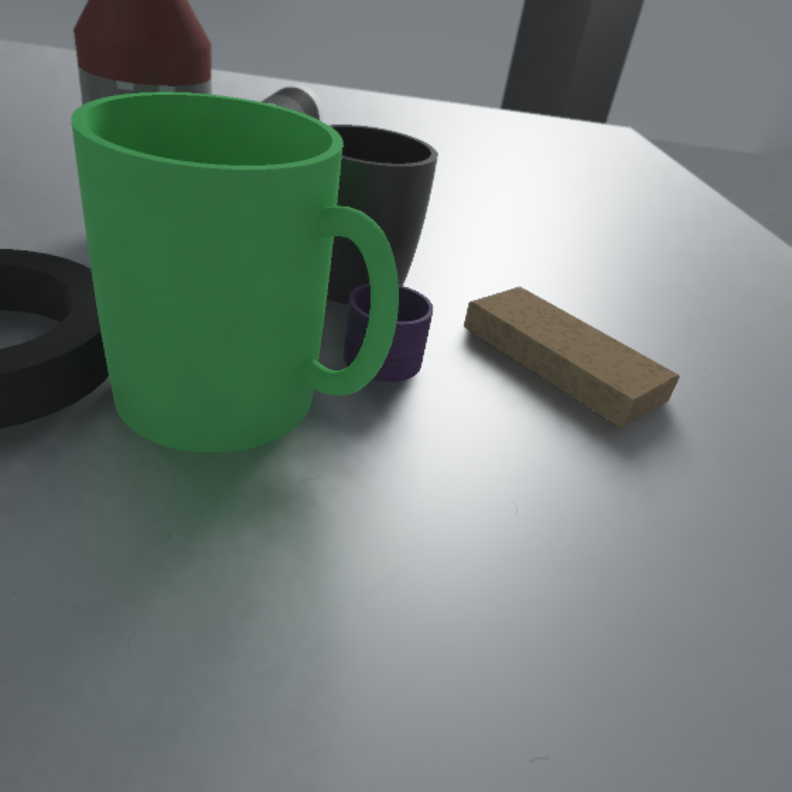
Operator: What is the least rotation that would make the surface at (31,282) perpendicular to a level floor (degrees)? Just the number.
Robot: 0
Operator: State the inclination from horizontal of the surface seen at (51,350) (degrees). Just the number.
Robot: 1
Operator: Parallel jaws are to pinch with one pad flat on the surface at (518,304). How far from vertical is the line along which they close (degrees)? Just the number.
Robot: 0
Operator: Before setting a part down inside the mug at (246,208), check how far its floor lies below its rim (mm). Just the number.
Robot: 106
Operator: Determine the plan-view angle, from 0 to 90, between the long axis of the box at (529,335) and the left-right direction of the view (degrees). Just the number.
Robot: 49
